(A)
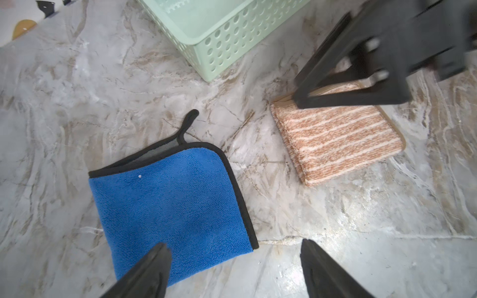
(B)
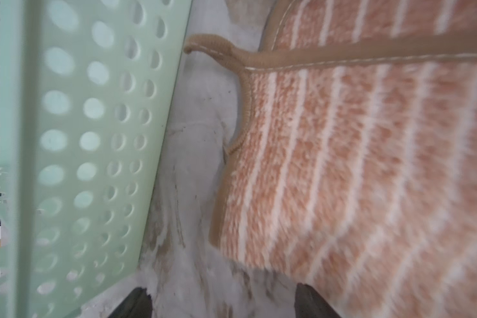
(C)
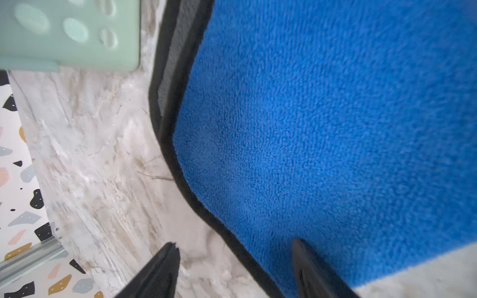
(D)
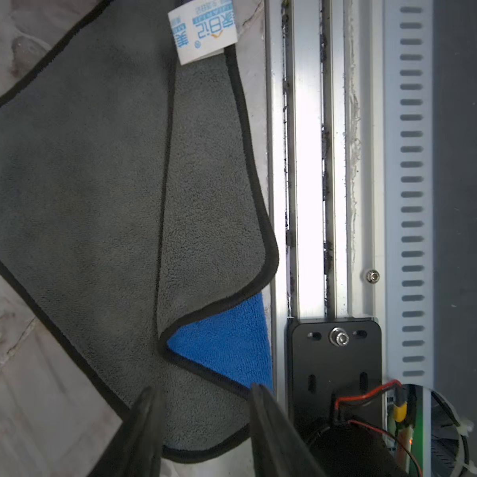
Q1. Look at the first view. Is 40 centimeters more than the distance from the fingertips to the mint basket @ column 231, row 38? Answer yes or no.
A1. Yes

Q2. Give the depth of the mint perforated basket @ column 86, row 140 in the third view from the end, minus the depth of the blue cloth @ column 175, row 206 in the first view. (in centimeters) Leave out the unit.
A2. -10.8

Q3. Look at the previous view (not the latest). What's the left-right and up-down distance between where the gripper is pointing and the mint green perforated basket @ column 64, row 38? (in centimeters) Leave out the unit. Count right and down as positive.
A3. -7.8, -9.7

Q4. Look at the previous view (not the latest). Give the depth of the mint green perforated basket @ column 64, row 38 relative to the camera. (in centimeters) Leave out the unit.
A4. 7.5

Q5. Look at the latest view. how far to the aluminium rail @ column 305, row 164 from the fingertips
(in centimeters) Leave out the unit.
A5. 17.3

